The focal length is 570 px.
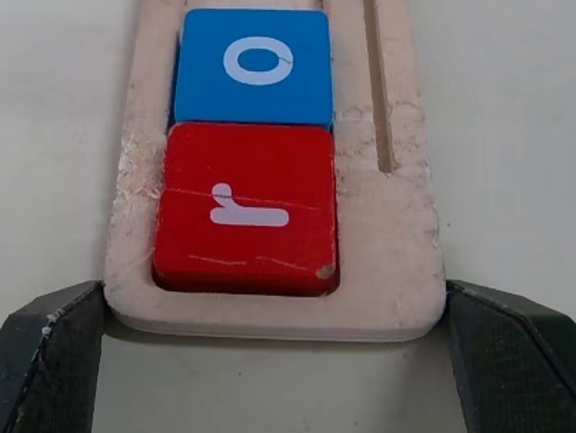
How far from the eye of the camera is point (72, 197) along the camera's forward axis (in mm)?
108

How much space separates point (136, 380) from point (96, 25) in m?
0.085

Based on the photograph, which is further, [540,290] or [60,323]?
[540,290]

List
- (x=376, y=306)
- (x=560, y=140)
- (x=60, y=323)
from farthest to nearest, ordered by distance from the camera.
(x=560, y=140)
(x=376, y=306)
(x=60, y=323)

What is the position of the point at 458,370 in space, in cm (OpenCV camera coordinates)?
(2.8, 2.6, 9.7)

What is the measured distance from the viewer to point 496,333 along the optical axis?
86 mm

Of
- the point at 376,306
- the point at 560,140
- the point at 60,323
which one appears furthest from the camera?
the point at 560,140

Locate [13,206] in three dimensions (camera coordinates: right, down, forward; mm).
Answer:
(-54, -2, 106)

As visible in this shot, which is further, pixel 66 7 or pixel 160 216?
pixel 66 7

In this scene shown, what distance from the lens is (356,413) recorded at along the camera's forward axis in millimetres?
94

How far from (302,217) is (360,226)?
11 millimetres

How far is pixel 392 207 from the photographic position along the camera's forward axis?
104 millimetres

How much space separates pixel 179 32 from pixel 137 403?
0.078 metres

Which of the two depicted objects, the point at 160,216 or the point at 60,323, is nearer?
the point at 60,323

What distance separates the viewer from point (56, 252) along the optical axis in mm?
102

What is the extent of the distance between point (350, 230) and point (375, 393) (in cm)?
2.8

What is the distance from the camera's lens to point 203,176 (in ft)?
0.325

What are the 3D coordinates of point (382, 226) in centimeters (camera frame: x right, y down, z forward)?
(1.6, 0.2, 10.2)

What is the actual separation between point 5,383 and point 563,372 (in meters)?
0.067

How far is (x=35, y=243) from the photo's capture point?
10.2 cm

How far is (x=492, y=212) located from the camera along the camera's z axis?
0.364ft

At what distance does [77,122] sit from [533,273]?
94 mm

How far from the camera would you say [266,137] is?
104 mm
